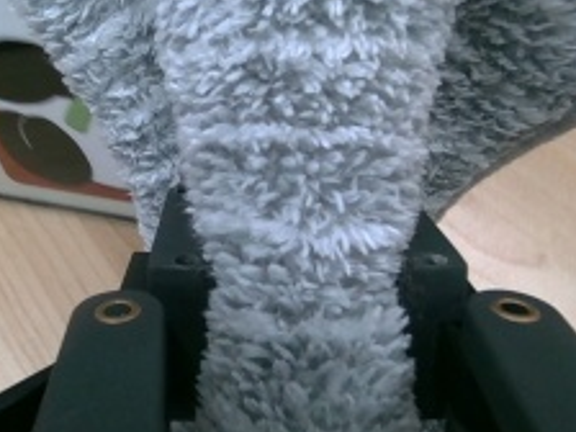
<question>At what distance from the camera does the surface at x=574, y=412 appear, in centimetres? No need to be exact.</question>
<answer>6 cm</answer>
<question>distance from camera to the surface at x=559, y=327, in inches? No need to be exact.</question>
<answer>3 in</answer>
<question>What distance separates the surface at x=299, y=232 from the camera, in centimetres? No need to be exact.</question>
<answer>7 cm</answer>
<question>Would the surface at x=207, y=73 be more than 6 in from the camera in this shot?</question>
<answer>nope</answer>
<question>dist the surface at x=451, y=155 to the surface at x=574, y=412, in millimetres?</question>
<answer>50 mm</answer>
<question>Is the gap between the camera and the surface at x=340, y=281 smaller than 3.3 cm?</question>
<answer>nope</answer>
